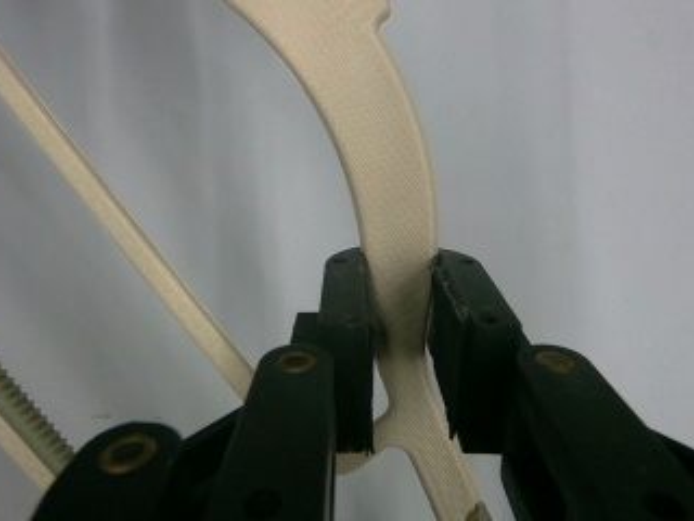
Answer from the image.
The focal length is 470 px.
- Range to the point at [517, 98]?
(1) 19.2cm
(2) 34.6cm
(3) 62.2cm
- (1)
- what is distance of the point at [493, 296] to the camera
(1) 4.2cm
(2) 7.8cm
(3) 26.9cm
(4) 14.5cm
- (2)
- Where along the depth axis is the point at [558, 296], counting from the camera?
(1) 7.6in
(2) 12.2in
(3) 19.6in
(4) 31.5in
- (1)
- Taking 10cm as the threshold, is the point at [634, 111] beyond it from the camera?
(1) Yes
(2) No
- (1)
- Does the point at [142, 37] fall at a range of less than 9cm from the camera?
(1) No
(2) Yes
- (1)
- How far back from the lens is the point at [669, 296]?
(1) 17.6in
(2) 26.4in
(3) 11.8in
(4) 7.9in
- (4)
